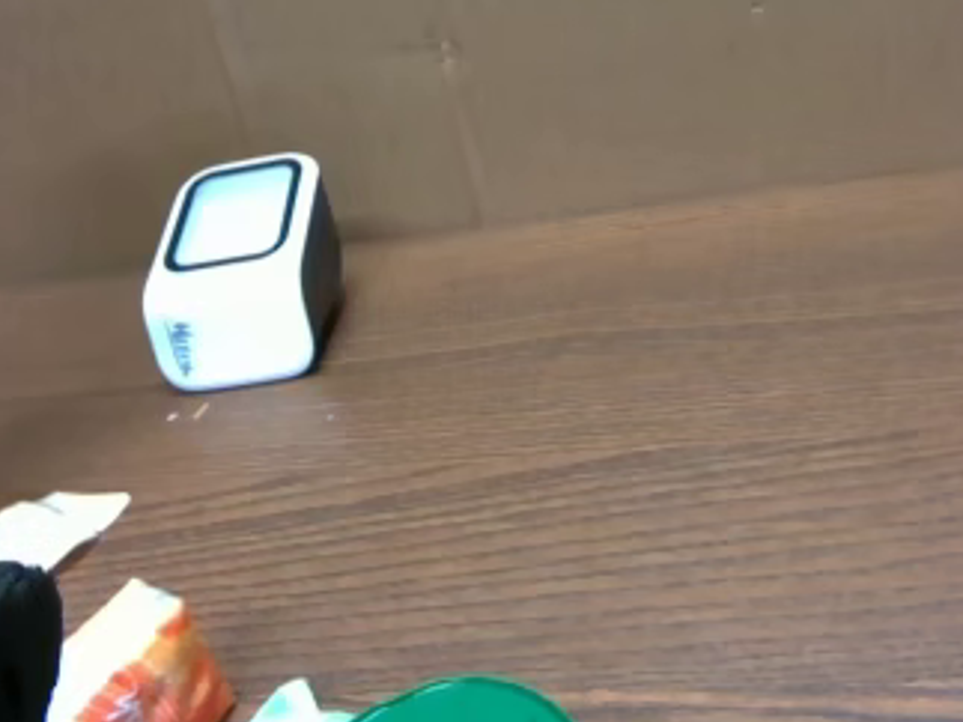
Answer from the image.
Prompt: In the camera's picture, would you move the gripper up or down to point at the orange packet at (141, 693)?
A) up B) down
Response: B

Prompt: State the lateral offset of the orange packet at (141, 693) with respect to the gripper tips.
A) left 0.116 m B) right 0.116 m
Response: A

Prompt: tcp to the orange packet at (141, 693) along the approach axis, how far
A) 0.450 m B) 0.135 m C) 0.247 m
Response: B

